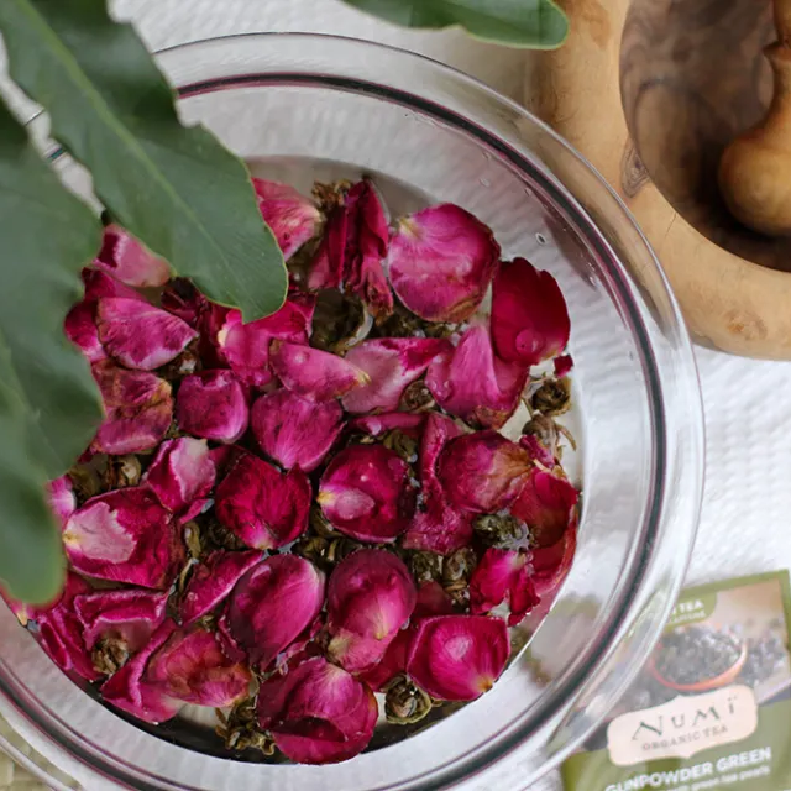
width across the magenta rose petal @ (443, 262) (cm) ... 3.1
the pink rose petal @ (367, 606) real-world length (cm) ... 3.4
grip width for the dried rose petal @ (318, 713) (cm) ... 2.8
